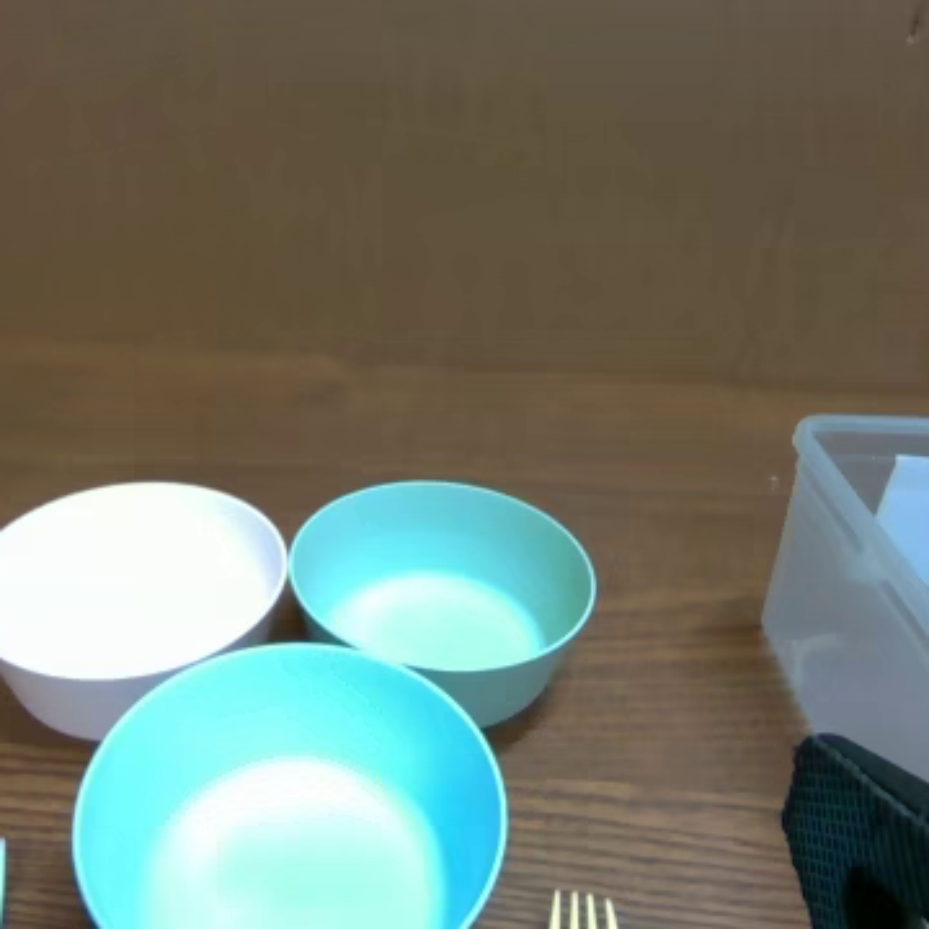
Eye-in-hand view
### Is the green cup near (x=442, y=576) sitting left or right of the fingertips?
Right.

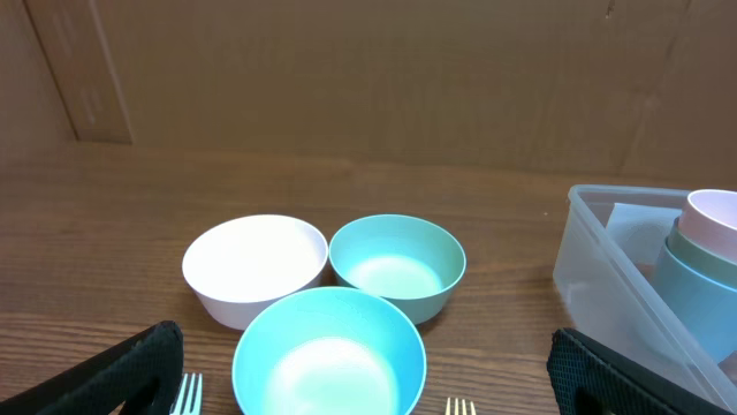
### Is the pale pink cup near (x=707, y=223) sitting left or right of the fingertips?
Right.

